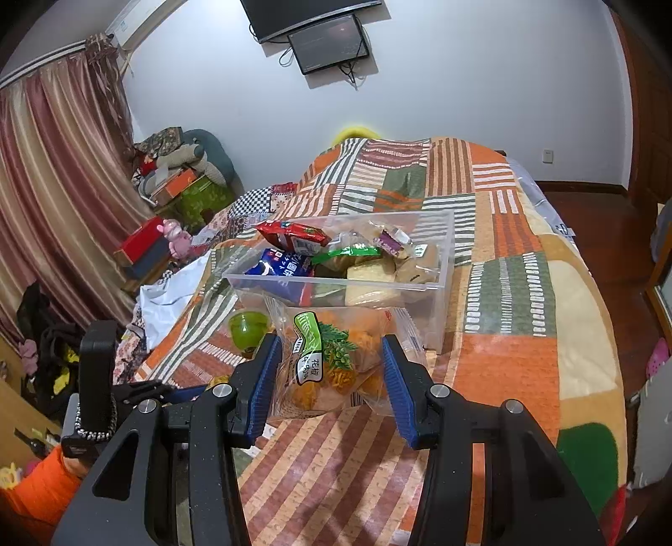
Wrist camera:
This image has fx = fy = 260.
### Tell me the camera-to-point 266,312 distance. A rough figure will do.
32 cm.

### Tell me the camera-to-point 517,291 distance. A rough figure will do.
22 cm.

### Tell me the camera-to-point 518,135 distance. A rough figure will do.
109 cm.

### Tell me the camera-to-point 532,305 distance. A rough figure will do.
20 cm.

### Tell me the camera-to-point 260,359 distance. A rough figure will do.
9 cm.

